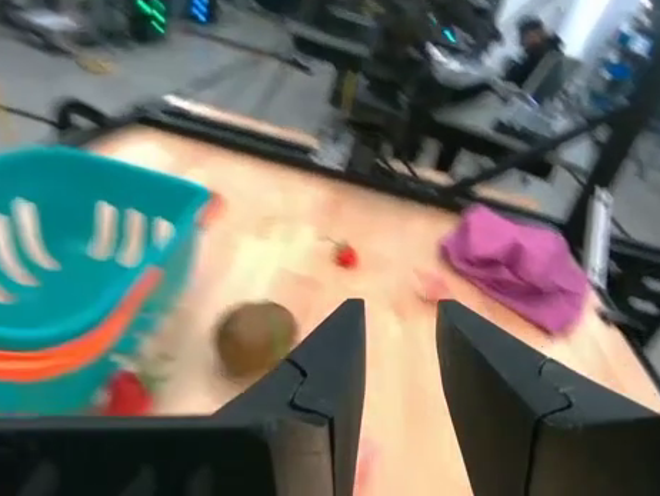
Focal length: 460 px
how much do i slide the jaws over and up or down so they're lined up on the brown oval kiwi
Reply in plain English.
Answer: Move 90 mm to the left and 123 mm down to align with the brown oval kiwi.
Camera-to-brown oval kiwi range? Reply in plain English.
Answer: 343 mm from the camera.
